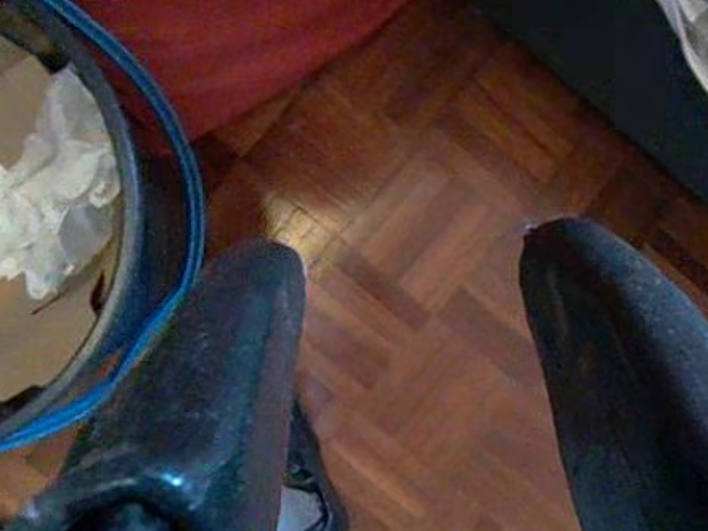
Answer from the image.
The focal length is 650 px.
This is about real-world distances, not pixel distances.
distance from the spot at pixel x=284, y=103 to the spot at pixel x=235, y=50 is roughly 11.1 centimeters
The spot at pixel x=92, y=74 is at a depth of 37.1 centimeters.
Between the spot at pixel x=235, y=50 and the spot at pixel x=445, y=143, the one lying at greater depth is the spot at pixel x=445, y=143.
